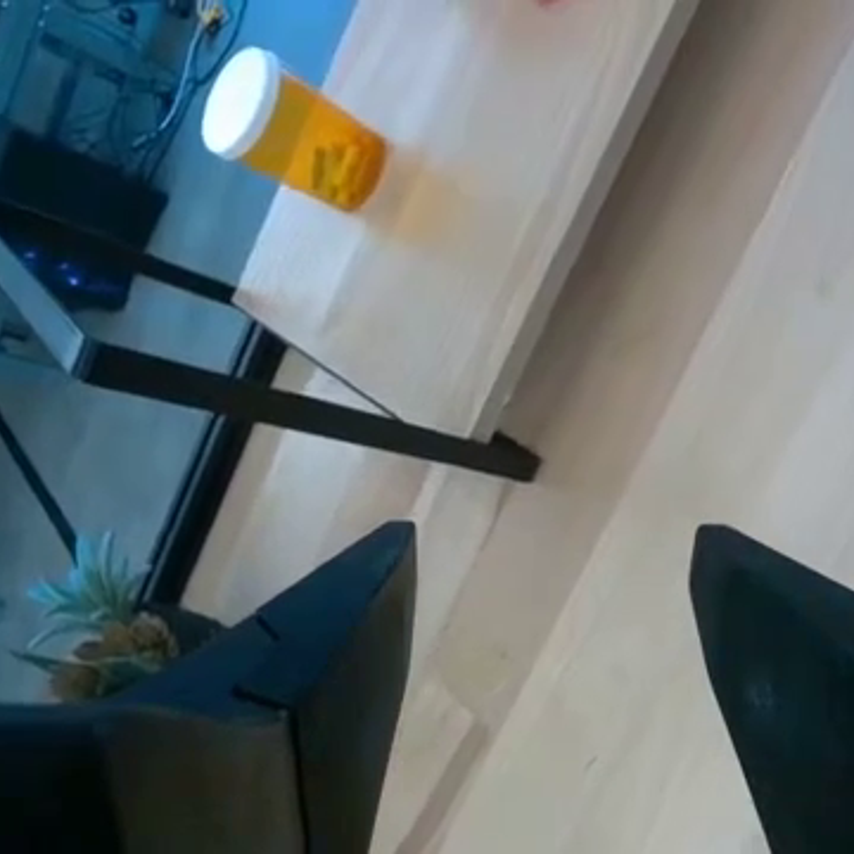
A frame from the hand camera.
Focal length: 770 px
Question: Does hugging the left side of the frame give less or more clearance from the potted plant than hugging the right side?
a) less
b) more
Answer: a

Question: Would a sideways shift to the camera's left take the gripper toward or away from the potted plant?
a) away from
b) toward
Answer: b

